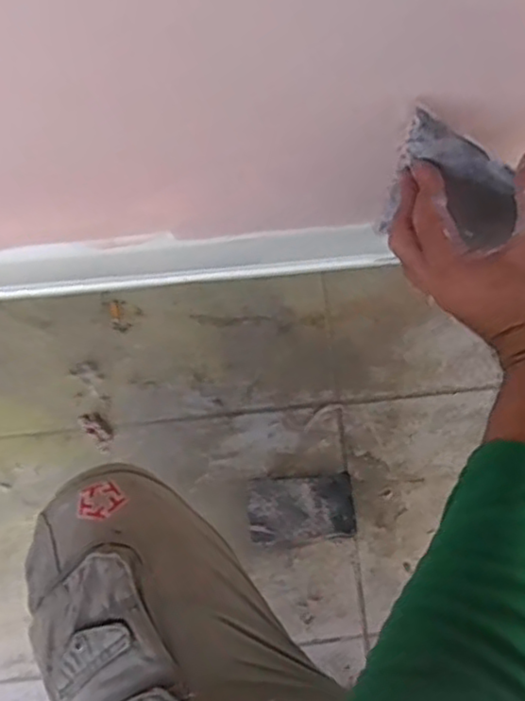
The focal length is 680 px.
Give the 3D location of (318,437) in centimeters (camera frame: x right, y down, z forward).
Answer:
(7.6, 11.8, 88.8)

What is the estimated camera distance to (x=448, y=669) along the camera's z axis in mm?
320

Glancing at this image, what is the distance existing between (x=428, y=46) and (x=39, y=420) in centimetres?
71.1

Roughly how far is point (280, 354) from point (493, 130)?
1.764ft

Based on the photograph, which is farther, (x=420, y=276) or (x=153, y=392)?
(x=153, y=392)

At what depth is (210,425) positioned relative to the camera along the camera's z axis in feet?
3.021

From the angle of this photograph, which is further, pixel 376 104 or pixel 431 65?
pixel 376 104

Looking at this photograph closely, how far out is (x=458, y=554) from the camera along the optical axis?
0.350 m

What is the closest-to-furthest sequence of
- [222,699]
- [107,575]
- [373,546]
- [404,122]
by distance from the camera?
[404,122] < [222,699] < [107,575] < [373,546]

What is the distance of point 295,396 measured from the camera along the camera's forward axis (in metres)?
0.913

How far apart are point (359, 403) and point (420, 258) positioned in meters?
0.474

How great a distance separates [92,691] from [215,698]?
9.1 centimetres

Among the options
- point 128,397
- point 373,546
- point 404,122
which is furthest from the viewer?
point 128,397

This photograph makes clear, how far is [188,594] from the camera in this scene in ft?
1.744

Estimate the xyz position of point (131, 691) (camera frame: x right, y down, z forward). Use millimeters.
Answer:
(-93, 245, 480)

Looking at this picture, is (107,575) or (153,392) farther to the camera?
(153,392)

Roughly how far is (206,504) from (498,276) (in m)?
0.583

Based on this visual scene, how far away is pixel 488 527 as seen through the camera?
13.83 inches

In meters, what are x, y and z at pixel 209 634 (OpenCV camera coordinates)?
(-0.041, 0.221, 0.515)

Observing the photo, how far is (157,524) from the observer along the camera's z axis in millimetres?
570

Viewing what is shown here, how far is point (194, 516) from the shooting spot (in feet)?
2.014

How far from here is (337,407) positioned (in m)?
0.901

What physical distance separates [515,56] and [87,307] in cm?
72.2
